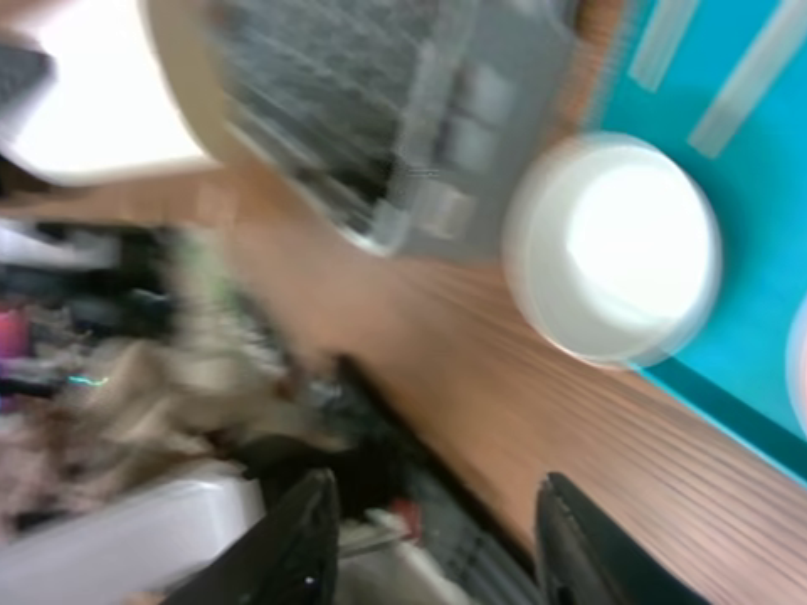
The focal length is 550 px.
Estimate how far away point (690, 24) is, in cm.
29.3
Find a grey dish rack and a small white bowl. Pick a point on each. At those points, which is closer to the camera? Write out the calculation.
Grey dish rack: pixel (392, 91), depth ≈ 44.6 cm
Small white bowl: pixel (612, 234), depth ≈ 33.0 cm
Compare the depths: 33.0 < 44.6
Closer to the camera: small white bowl
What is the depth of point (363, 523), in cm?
46.1
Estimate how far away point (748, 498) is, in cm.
28.7
